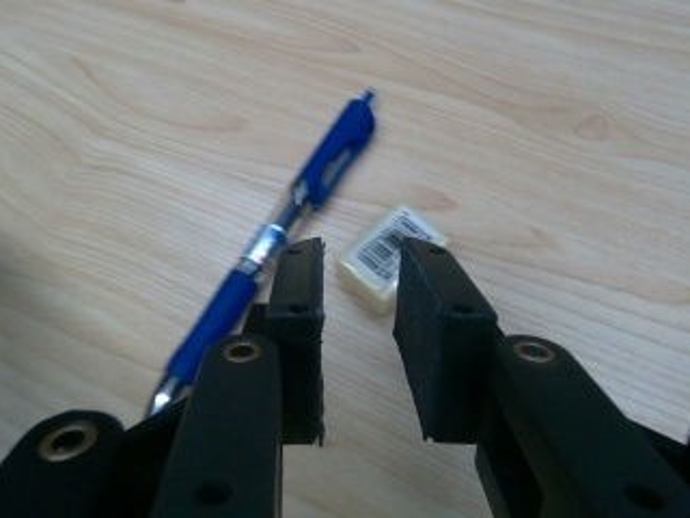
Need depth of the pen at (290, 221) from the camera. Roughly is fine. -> ~6 inches
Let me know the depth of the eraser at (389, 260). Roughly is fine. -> ~6 inches
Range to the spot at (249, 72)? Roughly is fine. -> ~8 inches
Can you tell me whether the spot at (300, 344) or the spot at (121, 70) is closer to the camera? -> the spot at (300, 344)
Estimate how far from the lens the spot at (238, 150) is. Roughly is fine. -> ~7 inches
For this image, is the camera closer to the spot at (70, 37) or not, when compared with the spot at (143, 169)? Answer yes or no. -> no
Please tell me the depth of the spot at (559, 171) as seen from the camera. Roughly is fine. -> ~7 inches
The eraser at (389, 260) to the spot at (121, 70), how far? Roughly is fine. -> ~6 inches
